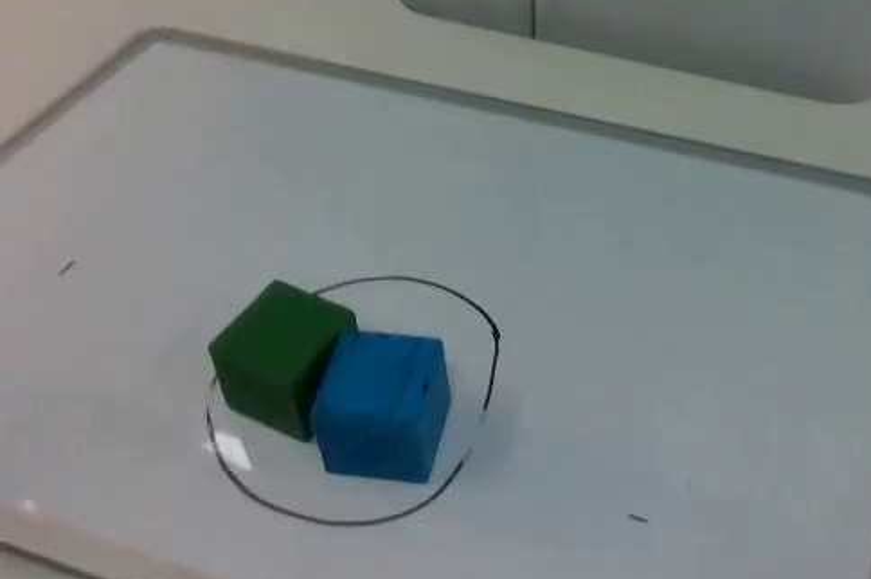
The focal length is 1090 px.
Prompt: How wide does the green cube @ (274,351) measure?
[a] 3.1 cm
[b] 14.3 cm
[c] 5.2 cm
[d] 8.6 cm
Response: [c] 5.2 cm

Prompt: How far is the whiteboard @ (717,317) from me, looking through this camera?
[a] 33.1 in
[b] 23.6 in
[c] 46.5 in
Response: [b] 23.6 in

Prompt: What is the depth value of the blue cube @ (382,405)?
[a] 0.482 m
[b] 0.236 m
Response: [a] 0.482 m

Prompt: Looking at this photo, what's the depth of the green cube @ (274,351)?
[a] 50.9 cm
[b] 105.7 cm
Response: [a] 50.9 cm

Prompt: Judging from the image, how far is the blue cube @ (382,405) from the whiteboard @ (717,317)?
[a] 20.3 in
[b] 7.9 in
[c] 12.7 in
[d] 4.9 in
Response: [b] 7.9 in

